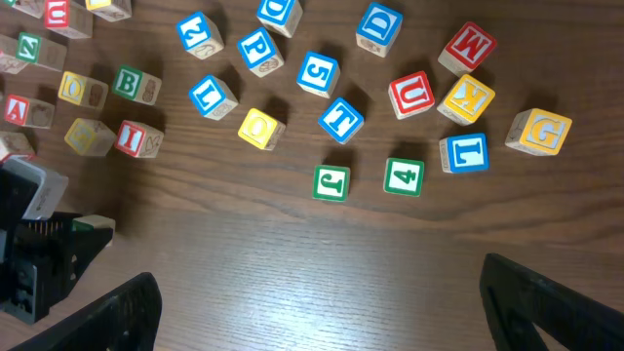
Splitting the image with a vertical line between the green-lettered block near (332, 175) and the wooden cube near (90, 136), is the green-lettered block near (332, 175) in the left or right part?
right
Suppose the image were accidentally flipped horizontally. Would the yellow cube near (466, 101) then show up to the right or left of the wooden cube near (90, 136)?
left
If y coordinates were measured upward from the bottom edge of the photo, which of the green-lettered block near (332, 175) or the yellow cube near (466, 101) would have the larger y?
the yellow cube
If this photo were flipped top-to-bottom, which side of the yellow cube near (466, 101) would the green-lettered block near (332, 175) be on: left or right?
left
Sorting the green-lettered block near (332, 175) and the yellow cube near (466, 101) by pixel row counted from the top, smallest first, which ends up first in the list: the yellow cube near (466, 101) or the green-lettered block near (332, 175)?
the yellow cube
